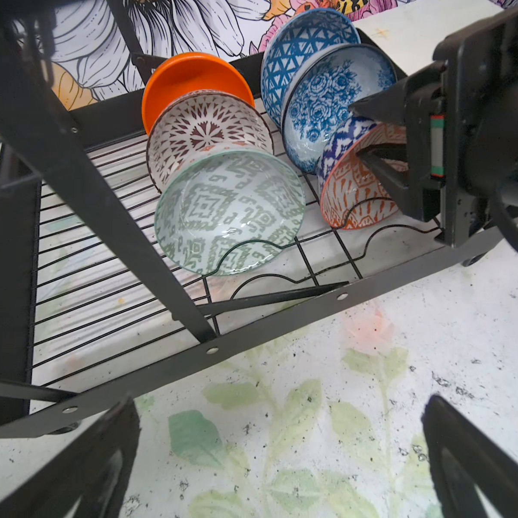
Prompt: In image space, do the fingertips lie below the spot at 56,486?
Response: No.

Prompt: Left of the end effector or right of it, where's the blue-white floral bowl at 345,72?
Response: Right.

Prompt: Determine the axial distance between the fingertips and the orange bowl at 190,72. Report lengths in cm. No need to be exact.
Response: Approx. 28 cm.

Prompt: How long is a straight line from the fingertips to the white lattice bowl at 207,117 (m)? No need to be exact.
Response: Approx. 0.25 m.

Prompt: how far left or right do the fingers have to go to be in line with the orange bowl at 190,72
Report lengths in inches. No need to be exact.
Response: Left 4 in.

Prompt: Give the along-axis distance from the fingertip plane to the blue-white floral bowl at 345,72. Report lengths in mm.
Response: Approx. 266 mm.

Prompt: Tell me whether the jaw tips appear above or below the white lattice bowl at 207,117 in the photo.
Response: Below.

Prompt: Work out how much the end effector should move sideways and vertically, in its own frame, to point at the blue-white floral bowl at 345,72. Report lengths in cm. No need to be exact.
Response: Right 7 cm / up 10 cm.

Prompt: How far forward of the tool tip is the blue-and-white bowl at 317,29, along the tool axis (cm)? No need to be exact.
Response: Approx. 29 cm.

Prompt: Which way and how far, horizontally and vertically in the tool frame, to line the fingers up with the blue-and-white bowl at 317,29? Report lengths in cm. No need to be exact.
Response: Right 4 cm / up 14 cm.

